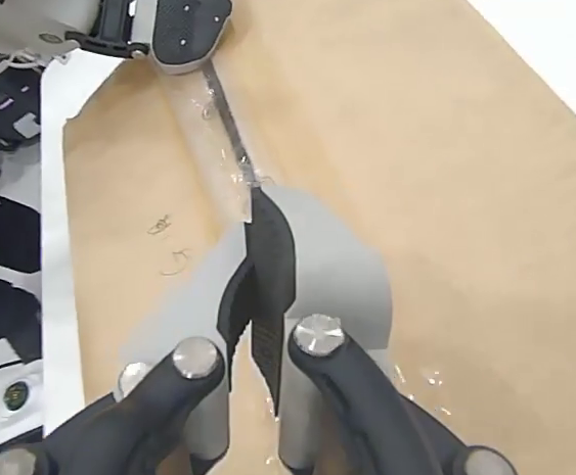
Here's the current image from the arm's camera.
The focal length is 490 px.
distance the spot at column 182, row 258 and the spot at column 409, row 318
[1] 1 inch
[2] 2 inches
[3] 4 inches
3
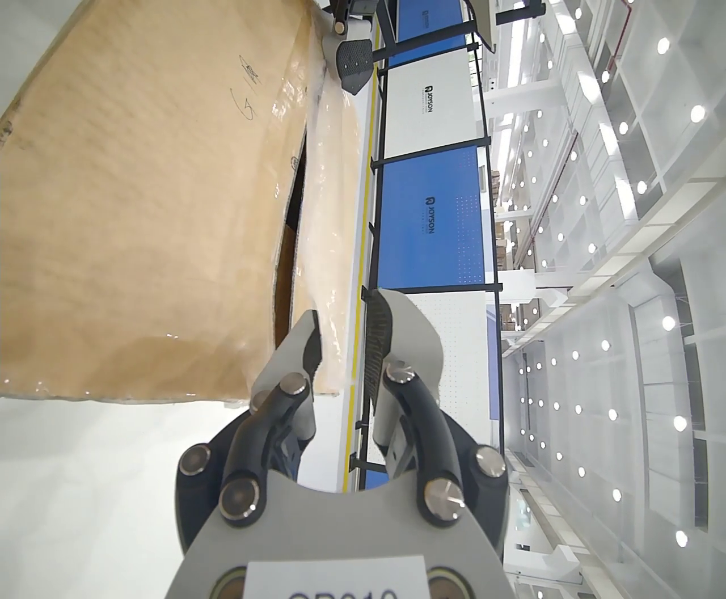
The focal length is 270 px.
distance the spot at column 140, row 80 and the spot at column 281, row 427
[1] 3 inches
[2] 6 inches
2
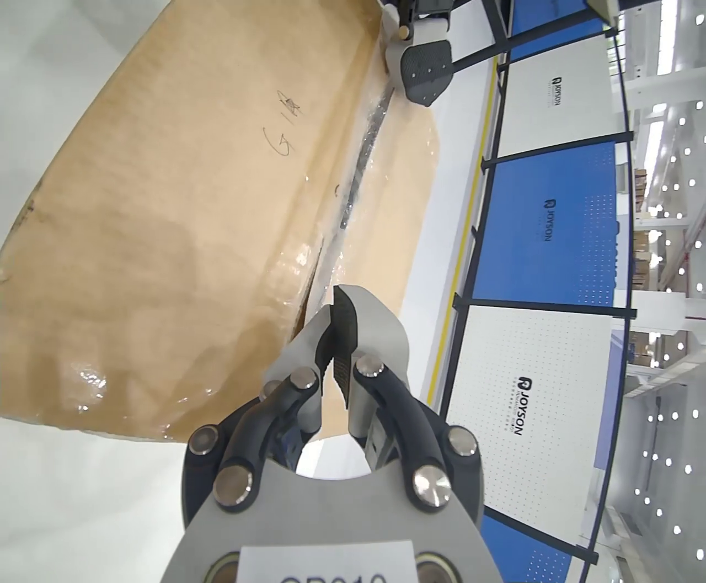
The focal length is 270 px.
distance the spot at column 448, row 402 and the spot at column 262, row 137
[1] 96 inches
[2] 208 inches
1
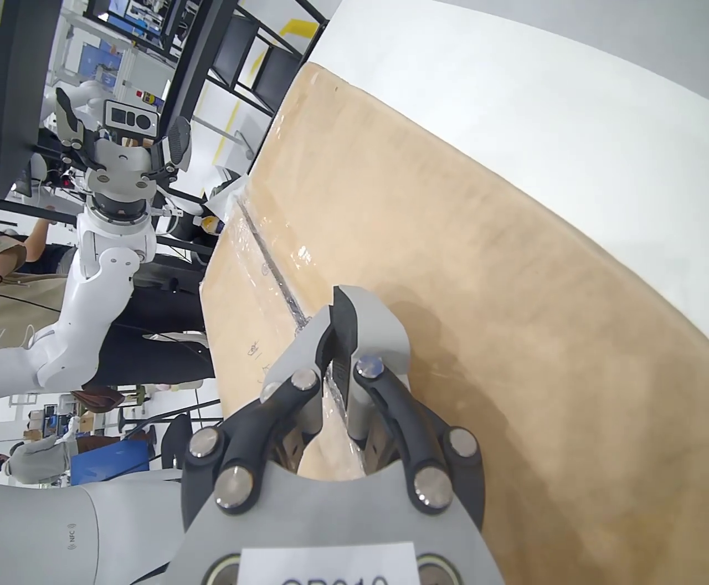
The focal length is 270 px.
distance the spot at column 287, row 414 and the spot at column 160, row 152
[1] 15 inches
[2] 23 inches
1
